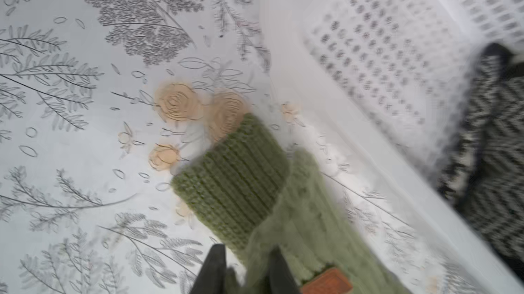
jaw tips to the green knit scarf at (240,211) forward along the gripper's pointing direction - 0.065 metres
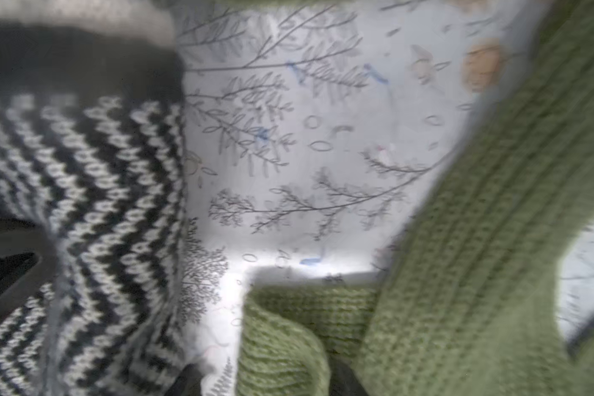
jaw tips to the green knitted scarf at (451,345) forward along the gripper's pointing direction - 0.032 metres
